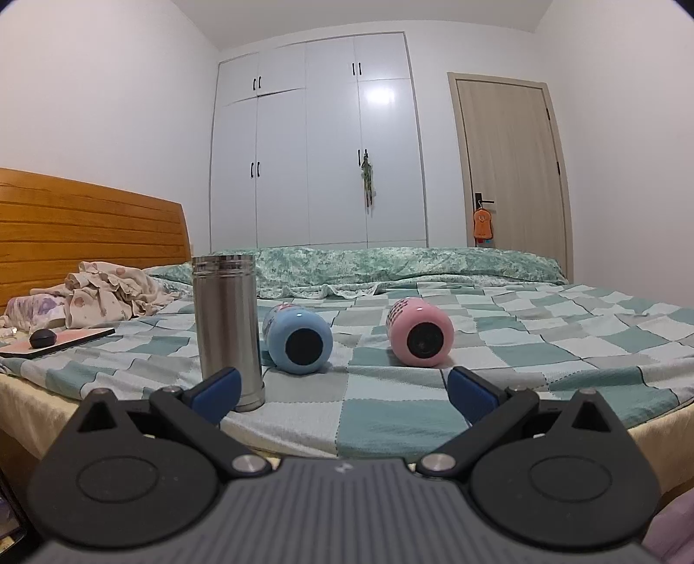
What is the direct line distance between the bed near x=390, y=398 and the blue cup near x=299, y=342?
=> 0.14 metres
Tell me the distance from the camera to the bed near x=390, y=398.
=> 0.30 metres
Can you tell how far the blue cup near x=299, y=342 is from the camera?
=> 0.39 metres
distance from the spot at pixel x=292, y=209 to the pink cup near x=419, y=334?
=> 2.22 metres
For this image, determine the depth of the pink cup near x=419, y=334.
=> 0.39 metres
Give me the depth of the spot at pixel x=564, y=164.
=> 2.12 metres
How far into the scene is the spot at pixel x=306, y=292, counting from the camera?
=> 1.13 metres
